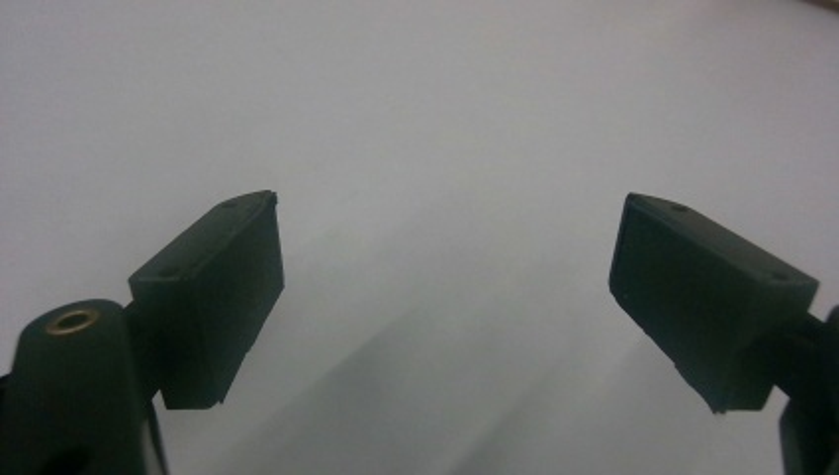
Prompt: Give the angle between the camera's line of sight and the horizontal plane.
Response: 52 deg

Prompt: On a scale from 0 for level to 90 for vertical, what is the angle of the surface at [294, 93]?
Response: 0 deg

